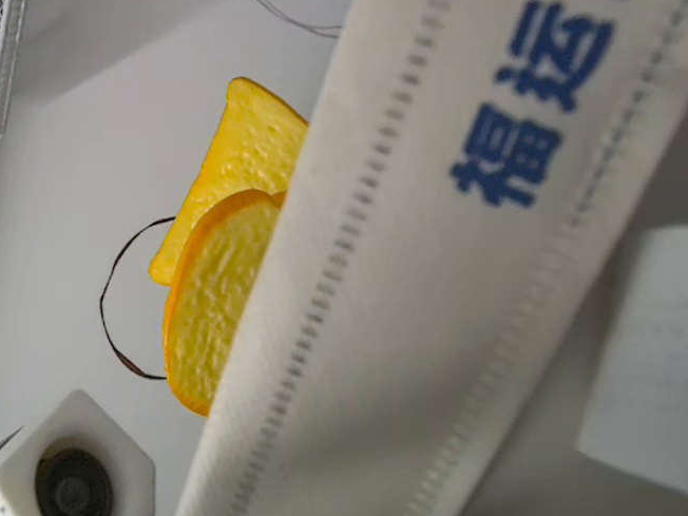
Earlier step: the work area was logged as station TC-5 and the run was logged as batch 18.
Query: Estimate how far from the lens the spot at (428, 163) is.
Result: Roughly 8.1 centimetres.
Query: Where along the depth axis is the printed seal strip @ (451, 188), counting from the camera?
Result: Roughly 8.2 centimetres.
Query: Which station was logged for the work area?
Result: The work area was logged as station TC-5.
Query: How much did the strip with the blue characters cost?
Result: Can't tell from the photo.
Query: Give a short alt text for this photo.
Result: A pale strip with blue Chinese characters partly covers two yellow-orange, bread-like pieces on a light surface.
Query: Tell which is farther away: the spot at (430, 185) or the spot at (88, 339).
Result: The spot at (88, 339).
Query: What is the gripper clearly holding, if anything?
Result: No clear grip on anything is visible.
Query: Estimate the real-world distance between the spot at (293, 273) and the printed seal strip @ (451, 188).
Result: Roughly 2.1 centimetres.
